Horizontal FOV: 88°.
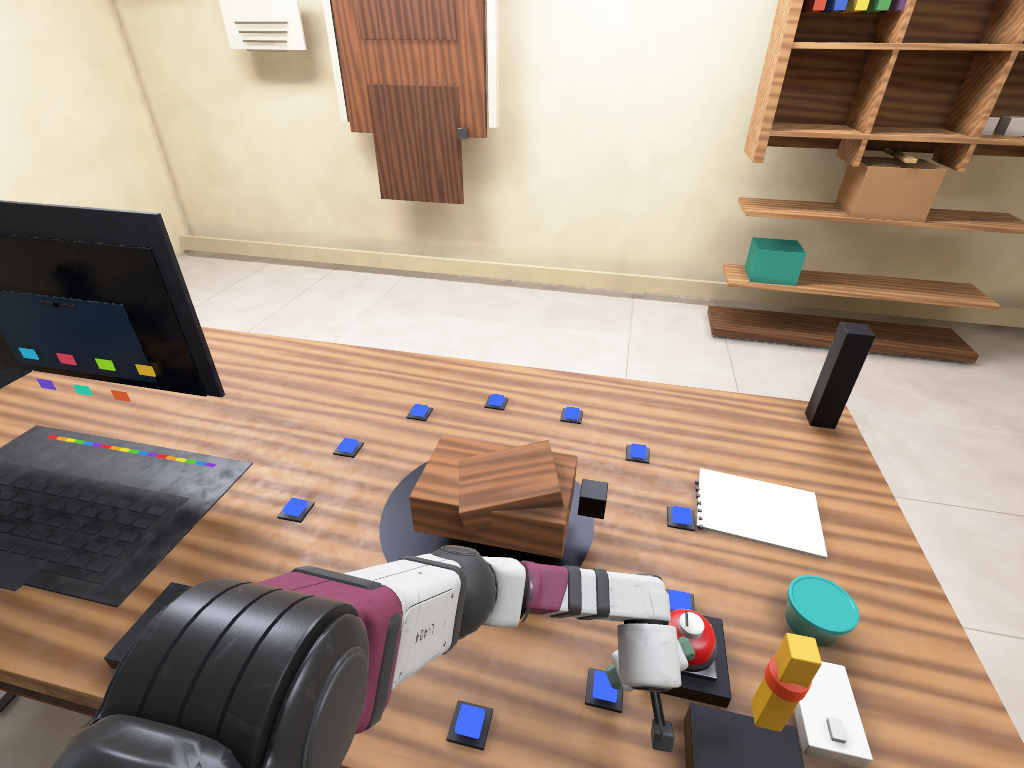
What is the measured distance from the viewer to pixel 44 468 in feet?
3.927

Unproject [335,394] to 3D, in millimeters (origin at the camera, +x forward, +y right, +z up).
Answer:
(1457, -490, -29)

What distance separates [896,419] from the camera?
104.27 inches

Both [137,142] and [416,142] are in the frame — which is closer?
[416,142]

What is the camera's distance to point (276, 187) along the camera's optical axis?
419.3 centimetres

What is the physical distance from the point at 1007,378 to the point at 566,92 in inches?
122.11

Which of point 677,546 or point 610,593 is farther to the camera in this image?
point 677,546

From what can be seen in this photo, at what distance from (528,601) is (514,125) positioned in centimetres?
360.2

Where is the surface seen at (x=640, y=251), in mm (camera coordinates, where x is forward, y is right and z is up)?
(3827, 936, 965)

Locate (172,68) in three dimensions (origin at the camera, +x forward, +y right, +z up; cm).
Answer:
(386.6, -249.9, 232.2)

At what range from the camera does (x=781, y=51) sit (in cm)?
250.8

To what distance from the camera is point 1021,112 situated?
2709 mm

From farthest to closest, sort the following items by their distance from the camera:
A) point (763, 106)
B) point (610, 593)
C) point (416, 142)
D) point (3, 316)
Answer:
1. point (416, 142)
2. point (763, 106)
3. point (3, 316)
4. point (610, 593)

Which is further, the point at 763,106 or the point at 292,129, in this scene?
the point at 292,129

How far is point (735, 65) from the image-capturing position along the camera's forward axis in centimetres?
311.5

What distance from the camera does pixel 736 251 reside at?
12.071 ft

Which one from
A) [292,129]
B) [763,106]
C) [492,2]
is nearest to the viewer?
[763,106]

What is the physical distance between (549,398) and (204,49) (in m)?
4.050

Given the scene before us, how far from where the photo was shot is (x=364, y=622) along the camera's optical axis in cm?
29.7

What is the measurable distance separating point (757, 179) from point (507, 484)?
3.311 meters

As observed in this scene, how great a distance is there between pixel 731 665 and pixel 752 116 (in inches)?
119.67

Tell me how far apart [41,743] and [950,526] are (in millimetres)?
3089

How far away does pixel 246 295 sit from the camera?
12.676ft
